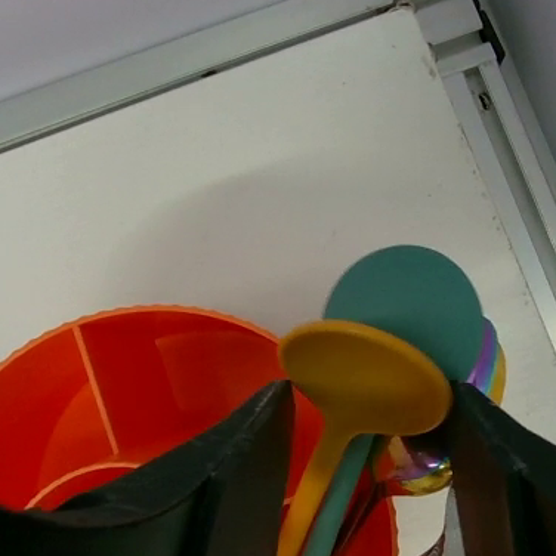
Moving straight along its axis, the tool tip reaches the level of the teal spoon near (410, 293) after 9 mm.
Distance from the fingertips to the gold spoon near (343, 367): 23 mm.
